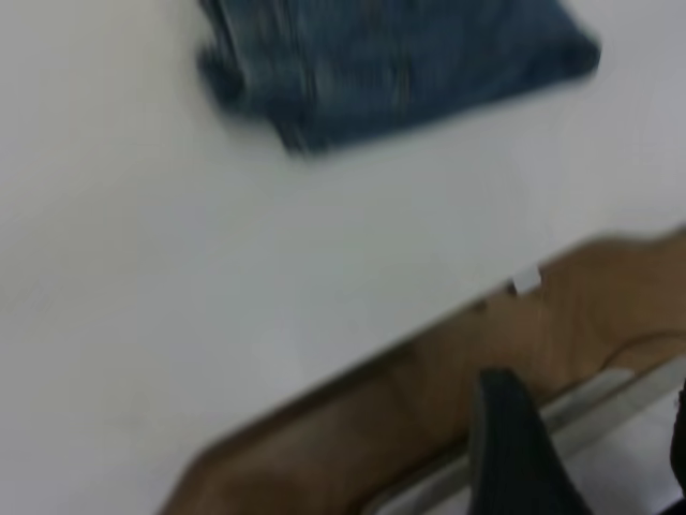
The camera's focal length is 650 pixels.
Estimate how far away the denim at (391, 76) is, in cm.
51.5
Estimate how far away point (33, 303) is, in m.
0.429
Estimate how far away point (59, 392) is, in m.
0.411
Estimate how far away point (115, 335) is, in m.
0.428
